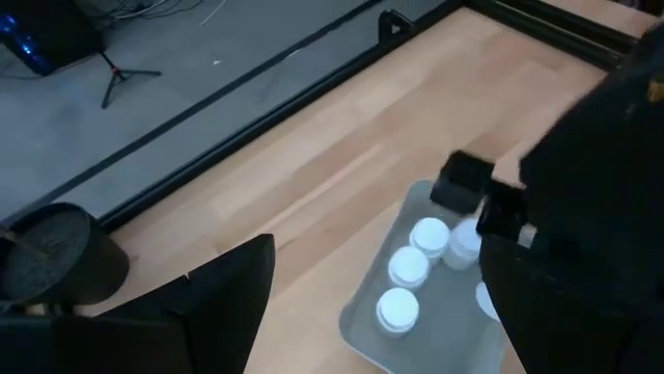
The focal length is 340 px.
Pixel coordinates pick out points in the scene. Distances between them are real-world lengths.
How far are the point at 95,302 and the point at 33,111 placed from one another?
239.0cm

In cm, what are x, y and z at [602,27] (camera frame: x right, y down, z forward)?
(46.9, -28.5, 58.3)

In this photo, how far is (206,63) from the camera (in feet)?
7.027

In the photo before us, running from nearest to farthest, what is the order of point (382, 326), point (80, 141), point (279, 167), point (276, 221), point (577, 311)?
point (577, 311), point (382, 326), point (276, 221), point (279, 167), point (80, 141)

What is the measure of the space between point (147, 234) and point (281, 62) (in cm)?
177.0

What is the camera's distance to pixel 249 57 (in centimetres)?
212.0

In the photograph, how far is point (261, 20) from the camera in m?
2.333

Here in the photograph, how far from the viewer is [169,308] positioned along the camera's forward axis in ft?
0.201

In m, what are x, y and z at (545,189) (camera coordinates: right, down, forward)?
(0.087, 0.000, 0.138)

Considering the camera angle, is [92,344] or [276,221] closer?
[92,344]

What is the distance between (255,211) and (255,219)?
0.014 meters

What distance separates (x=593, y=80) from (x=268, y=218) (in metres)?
0.566

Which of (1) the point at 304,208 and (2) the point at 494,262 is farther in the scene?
(1) the point at 304,208

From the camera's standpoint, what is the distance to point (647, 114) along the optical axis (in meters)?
0.104

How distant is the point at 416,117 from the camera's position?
0.545 metres

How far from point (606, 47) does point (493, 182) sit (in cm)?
52.6

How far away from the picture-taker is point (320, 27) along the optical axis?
220.1 centimetres

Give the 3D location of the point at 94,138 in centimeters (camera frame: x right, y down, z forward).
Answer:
(-137.5, -29.5, 190.4)

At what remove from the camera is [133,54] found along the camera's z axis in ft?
7.561

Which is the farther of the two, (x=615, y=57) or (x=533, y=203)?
(x=615, y=57)

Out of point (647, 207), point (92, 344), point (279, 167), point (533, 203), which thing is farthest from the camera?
point (279, 167)

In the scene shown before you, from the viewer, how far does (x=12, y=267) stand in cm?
37.9

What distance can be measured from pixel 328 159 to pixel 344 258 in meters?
0.163
